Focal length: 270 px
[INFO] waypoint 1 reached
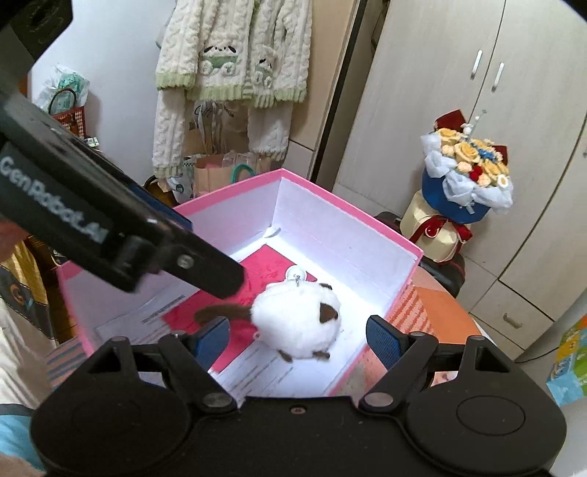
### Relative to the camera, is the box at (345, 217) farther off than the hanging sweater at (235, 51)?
no

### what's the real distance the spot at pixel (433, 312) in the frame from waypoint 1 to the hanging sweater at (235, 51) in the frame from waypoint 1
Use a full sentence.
Between the spot at pixel (433, 312) in the frame from waypoint 1 and the hanging sweater at (235, 51) in the frame from waypoint 1, the distance is 88.2cm.

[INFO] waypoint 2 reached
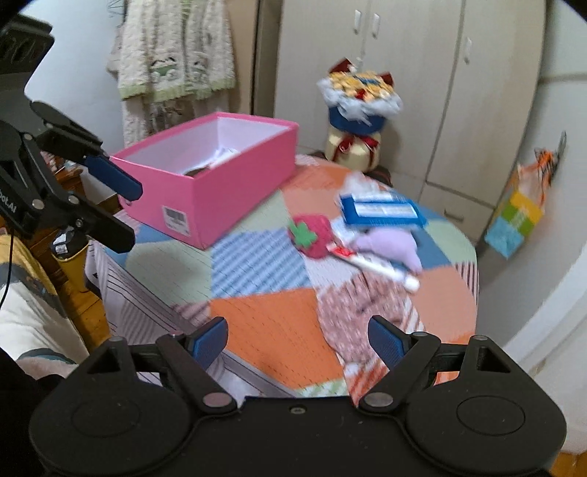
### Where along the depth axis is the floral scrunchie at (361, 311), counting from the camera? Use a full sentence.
The floral scrunchie at (361, 311) is at a depth of 27.1cm.

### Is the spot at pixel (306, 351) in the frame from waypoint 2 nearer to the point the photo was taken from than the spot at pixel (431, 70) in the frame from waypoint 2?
yes

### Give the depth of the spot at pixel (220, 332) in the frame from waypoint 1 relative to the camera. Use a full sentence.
From the lens, the spot at pixel (220, 332) in the frame from waypoint 1 is about 11.7cm away.

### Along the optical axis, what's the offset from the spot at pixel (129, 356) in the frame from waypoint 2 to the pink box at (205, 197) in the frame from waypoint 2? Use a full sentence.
The difference in camera distance, the pink box at (205, 197) in the frame from waypoint 2 minus the spot at pixel (129, 356) in the frame from waypoint 2, is 24.8cm.

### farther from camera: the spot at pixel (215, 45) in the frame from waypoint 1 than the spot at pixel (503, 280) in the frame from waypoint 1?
no

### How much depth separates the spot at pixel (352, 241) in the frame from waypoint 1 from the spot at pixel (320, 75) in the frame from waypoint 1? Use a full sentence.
Taking the spot at pixel (352, 241) in the frame from waypoint 1 as the reference, the spot at pixel (320, 75) in the frame from waypoint 1 is farther away by 57.9cm.

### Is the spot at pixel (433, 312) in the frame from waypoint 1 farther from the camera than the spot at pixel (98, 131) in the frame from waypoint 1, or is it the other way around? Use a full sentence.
Looking at the spot at pixel (433, 312) in the frame from waypoint 1 and the spot at pixel (98, 131) in the frame from waypoint 1, the one further back is the spot at pixel (98, 131) in the frame from waypoint 1.

